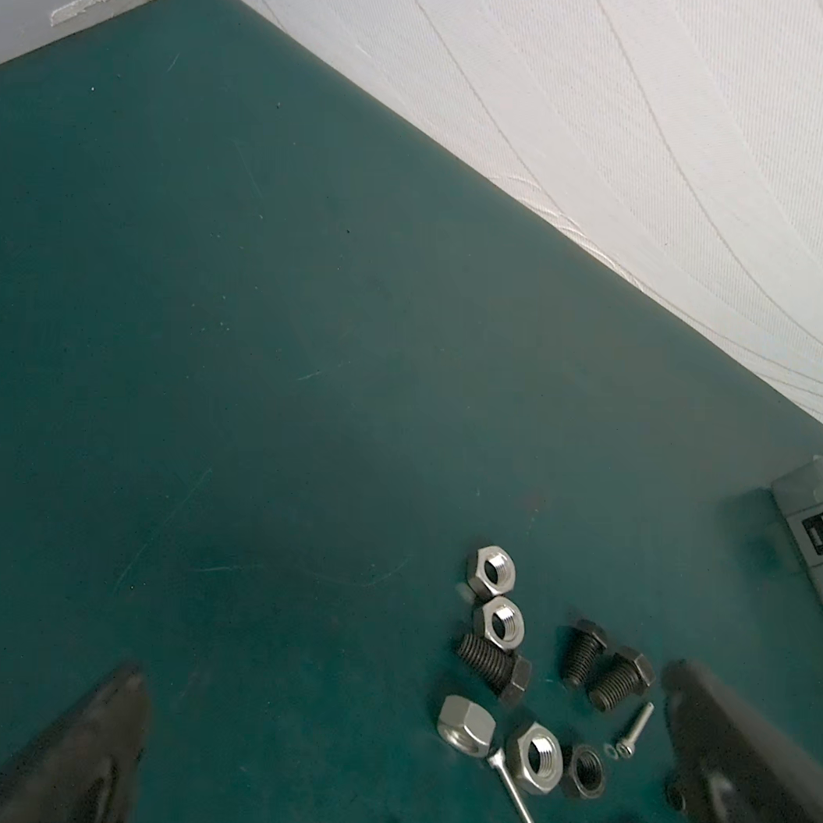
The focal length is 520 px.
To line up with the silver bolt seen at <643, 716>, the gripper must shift right.
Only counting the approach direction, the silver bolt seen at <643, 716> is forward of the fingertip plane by 12.1cm.
